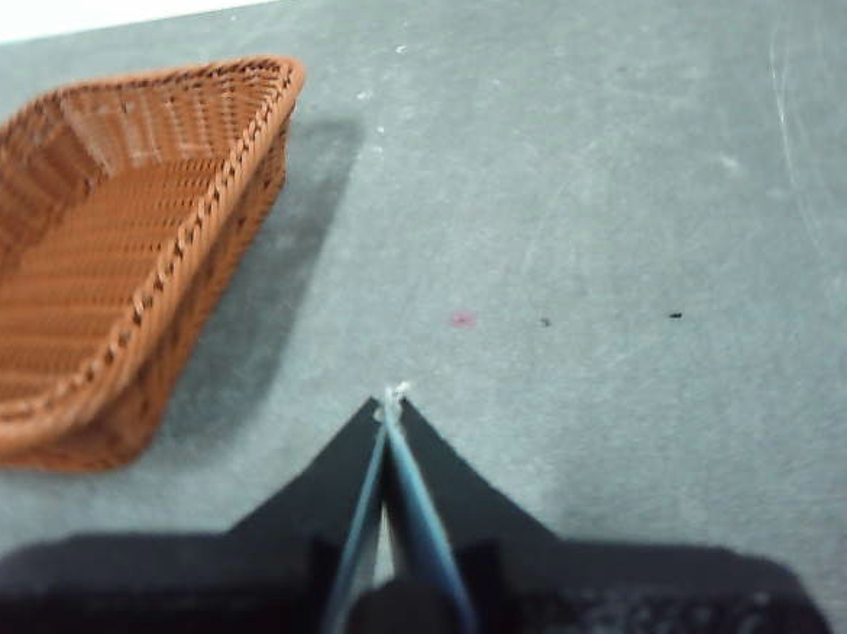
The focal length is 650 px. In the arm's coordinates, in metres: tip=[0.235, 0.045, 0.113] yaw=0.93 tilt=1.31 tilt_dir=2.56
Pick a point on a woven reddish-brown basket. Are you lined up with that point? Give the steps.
Woven reddish-brown basket: at (94, 251)
Where the gripper would land if it went straight down: below the image
Gap right in the image ≈ -0.200 m
Gap up in the image ≈ 0.234 m
Image right, in the arm's axes = (cos(yaw), sin(yaw)) = (cos(0.93), sin(0.93)) = (0.598, 0.802)
Image up, in the arm's axes = (-sin(yaw), cos(yaw)) = (-0.802, 0.598)
Move = gap right * image right + gap up * image up = -0.200 * (0.598, 0.802) + 0.234 * (-0.802, 0.598) = (-0.307, -0.020) m
Target = tip + move = (0.235, 0.045) + (-0.307, -0.020) = (-0.072, 0.025) m
Distance to move = sqrt((-0.307)^2 + (-0.020)^2) = 0.308 m
Lined up (within 0.02 m)? 0.308 >= 0.02, so no
